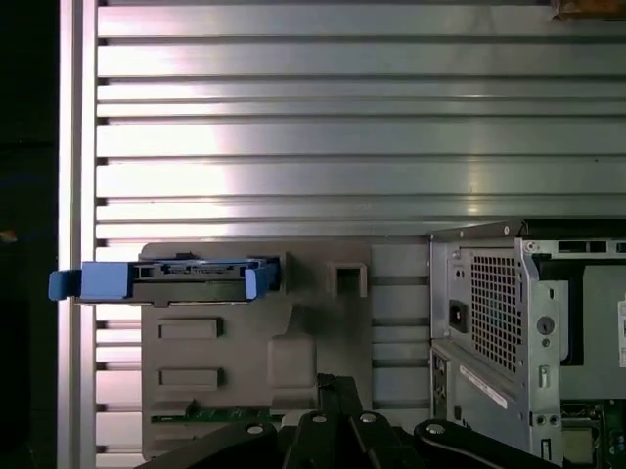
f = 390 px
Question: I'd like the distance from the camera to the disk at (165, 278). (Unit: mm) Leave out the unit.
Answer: 219

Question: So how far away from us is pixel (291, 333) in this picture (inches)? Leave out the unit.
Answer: 9.5

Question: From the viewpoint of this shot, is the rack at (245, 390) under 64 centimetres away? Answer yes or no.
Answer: yes

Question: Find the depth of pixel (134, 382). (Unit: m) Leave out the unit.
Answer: 0.369

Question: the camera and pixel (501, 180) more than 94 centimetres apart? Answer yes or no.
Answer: no

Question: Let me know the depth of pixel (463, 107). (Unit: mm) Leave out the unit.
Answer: 381

